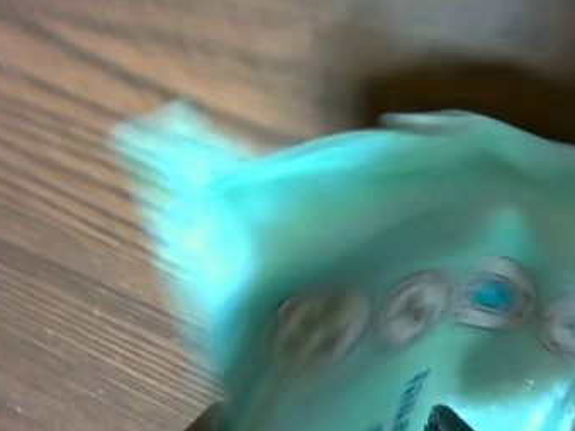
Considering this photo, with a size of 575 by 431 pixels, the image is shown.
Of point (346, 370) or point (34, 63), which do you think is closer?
point (346, 370)

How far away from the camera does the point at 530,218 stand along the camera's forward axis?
0.094 m

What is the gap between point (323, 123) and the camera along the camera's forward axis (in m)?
0.109

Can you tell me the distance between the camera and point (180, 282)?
148 mm

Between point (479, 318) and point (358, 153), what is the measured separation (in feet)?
0.129

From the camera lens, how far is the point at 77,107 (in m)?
0.135

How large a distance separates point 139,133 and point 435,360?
0.271 ft

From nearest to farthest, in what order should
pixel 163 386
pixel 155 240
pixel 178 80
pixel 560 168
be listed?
pixel 560 168 → pixel 178 80 → pixel 155 240 → pixel 163 386

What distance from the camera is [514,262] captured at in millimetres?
98

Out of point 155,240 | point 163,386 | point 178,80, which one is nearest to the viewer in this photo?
point 178,80

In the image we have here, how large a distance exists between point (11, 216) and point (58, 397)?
0.255ft

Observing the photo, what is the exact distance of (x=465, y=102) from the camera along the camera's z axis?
0.095 m

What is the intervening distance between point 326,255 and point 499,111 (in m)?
0.039

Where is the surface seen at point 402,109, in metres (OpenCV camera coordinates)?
(0.021, -0.020, 0.101)

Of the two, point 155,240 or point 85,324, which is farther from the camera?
point 85,324

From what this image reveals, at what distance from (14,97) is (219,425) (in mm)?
102

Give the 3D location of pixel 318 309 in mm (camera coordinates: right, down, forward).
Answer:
(6, 17, 97)

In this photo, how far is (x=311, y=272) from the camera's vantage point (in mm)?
97

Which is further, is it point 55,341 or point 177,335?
point 55,341

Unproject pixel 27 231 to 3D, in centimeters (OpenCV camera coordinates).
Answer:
(-7.6, 0.5, 16.6)

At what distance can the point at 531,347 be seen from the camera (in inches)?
4.12

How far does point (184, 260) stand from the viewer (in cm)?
14.4
